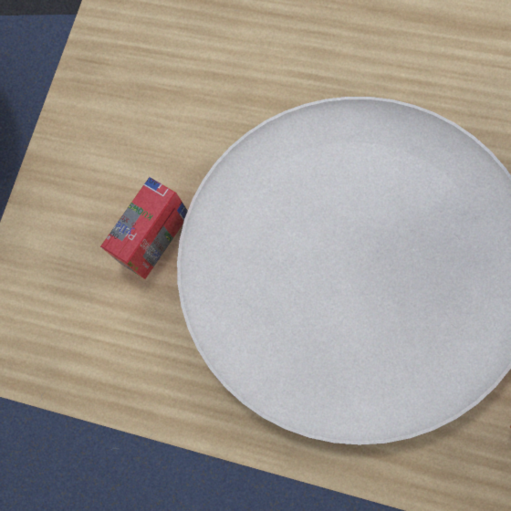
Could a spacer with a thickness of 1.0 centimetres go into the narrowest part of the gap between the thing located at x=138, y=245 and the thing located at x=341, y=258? nope
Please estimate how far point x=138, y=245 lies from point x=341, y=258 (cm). 12.6 centimetres
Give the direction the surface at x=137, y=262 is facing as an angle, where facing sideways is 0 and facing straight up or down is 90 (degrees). 0°
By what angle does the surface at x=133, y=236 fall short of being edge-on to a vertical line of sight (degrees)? 90°
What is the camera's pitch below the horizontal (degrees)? 73°
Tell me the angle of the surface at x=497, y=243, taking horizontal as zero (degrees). 21°
